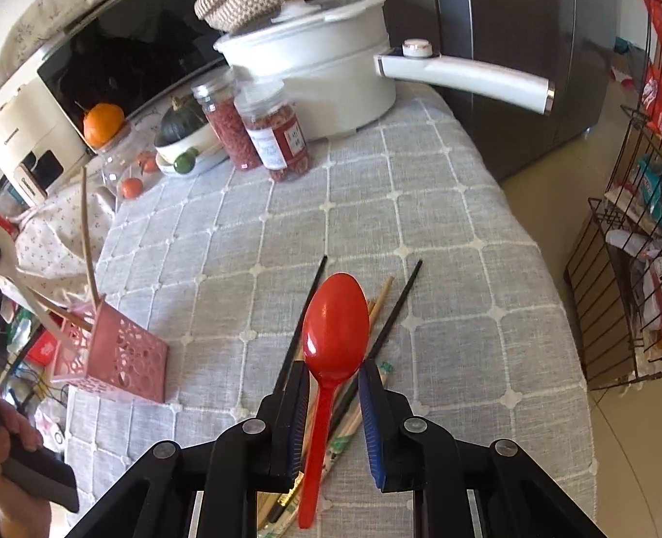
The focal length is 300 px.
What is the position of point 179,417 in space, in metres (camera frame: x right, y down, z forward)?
(-0.143, 0.135, 0.228)

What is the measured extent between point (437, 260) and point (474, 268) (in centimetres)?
3.4

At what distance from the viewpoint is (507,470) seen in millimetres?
52

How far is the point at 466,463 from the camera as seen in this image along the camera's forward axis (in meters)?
0.061

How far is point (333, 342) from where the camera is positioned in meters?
0.115

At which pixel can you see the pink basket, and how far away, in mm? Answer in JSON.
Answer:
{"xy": [125, 360], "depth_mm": 209}

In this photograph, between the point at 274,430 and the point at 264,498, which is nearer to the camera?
the point at 274,430

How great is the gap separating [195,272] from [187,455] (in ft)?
0.919

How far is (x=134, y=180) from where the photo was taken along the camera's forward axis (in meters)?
0.447

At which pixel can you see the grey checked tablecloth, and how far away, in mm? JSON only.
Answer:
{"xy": [430, 224], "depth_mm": 272}

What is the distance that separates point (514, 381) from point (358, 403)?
11.9cm

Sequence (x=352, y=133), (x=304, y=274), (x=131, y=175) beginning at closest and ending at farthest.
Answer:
(x=304, y=274)
(x=352, y=133)
(x=131, y=175)

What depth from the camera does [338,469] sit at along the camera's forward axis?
0.179m

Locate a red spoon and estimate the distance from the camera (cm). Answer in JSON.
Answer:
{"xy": [337, 321], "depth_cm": 11.9}

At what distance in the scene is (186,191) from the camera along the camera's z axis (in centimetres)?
40.9

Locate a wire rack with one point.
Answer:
(649,291)

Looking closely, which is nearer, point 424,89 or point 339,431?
point 339,431

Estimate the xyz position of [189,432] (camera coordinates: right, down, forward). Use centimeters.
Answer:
(-12.9, 14.3, 21.8)

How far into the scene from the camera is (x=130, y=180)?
444mm

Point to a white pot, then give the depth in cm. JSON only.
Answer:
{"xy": [324, 73], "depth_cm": 28.9}

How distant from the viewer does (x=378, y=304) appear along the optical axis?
0.776ft

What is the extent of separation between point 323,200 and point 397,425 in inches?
10.84
